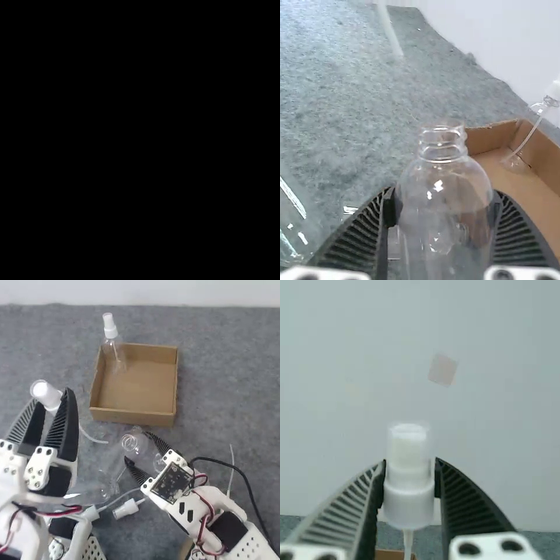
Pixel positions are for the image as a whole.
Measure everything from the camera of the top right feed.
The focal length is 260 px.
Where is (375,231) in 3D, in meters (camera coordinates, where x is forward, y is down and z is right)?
(0.098, 0.033, -0.016)

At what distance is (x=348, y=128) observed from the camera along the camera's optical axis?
31.9 centimetres

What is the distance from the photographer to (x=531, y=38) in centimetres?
46.4

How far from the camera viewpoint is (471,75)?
521mm

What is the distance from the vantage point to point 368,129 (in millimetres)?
327

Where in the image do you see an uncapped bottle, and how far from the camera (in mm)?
(440, 154), 106 mm

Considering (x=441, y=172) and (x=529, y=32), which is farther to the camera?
(x=529, y=32)

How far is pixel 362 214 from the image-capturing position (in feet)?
0.35

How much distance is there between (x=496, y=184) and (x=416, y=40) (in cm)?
38.3

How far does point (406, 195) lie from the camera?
11.1cm

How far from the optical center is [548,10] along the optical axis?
431 mm

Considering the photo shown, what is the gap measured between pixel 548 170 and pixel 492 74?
0.930 ft

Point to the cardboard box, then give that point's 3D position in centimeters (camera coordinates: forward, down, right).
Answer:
[553,187], at (32.5, 6.0, 17.2)

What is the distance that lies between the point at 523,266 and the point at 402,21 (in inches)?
24.93

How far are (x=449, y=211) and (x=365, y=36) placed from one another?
48.1 cm

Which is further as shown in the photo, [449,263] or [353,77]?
[353,77]

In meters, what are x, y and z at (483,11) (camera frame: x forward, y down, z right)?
(0.529, -0.262, 0.130)

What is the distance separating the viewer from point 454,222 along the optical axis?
0.346ft

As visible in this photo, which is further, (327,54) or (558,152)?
(327,54)
